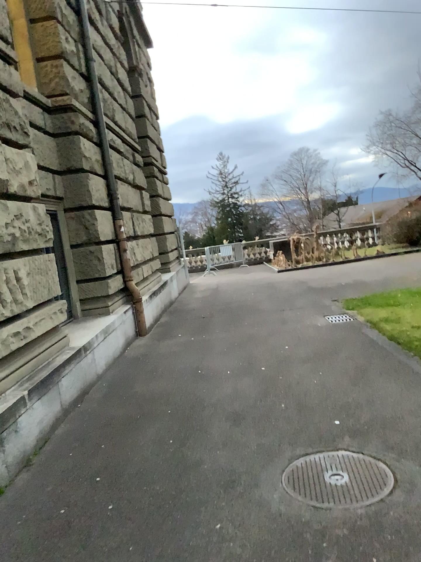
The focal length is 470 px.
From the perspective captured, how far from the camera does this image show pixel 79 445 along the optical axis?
3.58 m

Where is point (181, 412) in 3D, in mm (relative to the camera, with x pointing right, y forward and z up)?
(-240, 4074, -1201)

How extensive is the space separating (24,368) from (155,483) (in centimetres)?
162

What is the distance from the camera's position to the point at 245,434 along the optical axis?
3514mm

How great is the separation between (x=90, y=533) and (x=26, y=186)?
310cm

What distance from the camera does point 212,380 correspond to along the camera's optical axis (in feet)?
16.1

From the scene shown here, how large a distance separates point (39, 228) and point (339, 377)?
3.26m

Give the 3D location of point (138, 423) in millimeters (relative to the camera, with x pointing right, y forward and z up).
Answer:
(-597, 3910, -1245)

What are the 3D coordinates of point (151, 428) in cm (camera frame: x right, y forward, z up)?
(-47, 380, -125)

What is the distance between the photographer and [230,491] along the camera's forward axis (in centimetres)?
275

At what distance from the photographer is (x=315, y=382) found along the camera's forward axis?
447cm

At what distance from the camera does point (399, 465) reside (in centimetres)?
283

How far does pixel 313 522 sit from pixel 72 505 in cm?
141

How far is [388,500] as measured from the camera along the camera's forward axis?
8.20 feet

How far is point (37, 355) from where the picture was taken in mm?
4152

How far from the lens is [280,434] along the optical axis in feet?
11.3
